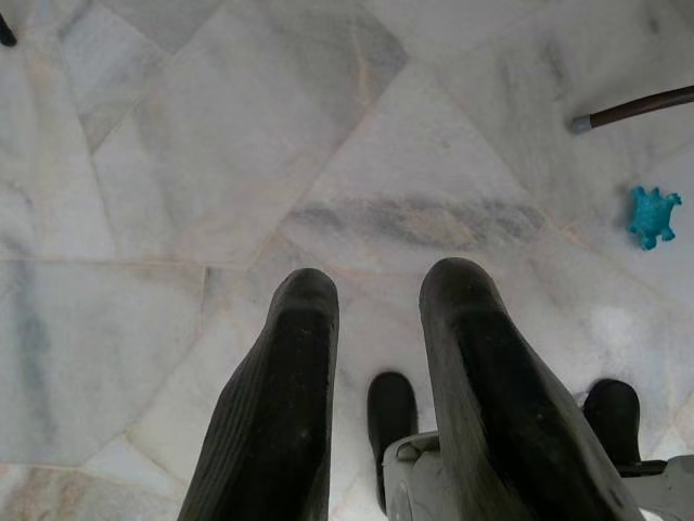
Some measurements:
[request] What distance separates the surface at 194,280 from the camera? In metres, please. A rough figure will do. Number only.
[reply] 0.65
[request] Estimate the camera's range to the surface at 139,478. In metres, please. A rough figure will do. Number only.
[reply] 0.62
[request] What distance is the surface at 25,243 from the camera at? In metres, please. A rough figure will do. Number only.
[reply] 0.69
[request] How far away from the viewer does the surface at 159,345 sit? In metres, please. A rough figure will do. Number only.
[reply] 0.64
[request] How much is the distance from the surface at 194,280 to the surface at 139,478? In metres, please. A rough figure will do. Number only.
[reply] 0.29
